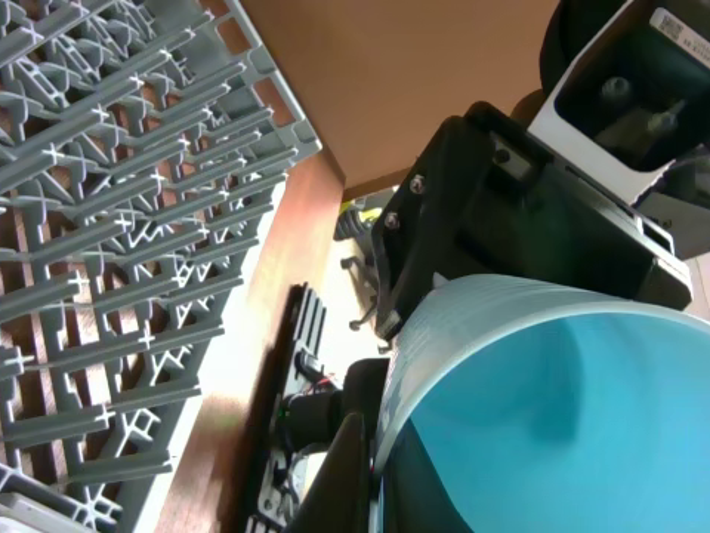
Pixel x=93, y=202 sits 15 inches from the camera.
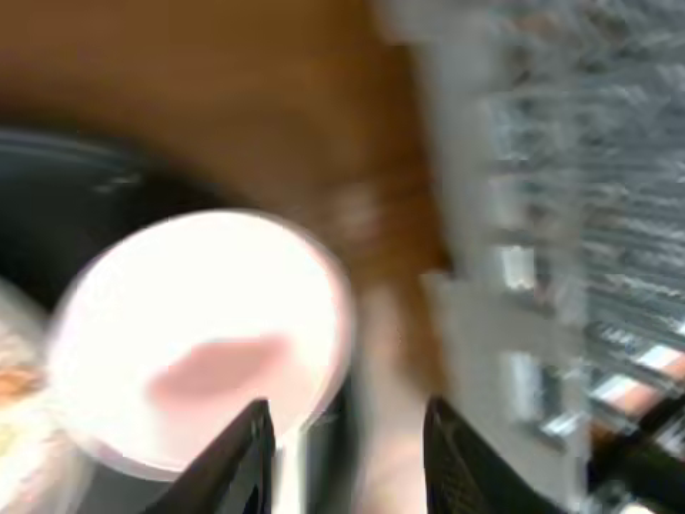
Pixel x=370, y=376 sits 13 inches from the camera.
